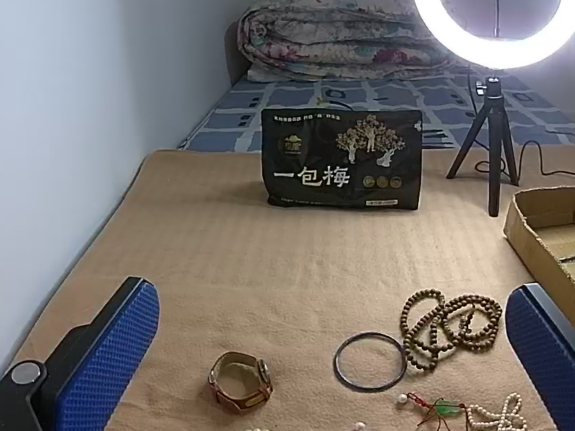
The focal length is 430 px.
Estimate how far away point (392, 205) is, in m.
0.622
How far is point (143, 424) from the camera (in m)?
0.300
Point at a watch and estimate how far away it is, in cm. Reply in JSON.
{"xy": [254, 366], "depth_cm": 36.9}
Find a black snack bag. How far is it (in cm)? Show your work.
Location: (339, 159)
Edges: (261, 157), (420, 159)
Size in pixels = √((420 - 261)² + (159 - 157)²) = 159 px
True size ≈ 23.1 cm
Depth = focal length × true size / size in pixels = 430 × 23.1 / 159 = 62.5 cm
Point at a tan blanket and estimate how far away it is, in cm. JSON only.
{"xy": [277, 284], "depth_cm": 48.3}
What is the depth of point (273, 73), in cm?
135.0
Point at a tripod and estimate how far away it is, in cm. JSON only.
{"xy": [493, 112], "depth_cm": 60.6}
